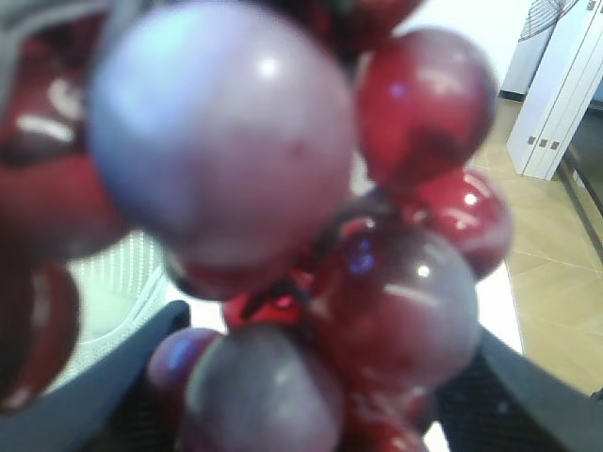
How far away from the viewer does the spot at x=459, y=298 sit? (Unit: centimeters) Roughly 7.0 cm from the viewpoint.
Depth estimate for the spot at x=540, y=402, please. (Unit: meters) Roughly 0.074 m.
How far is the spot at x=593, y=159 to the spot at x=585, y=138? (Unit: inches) Around 10.3 in, point to point.
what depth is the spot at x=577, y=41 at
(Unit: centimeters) It's roughly 192.8 cm from the lens.
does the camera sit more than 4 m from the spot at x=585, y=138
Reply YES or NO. NO.
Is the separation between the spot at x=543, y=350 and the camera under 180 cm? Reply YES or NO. YES.
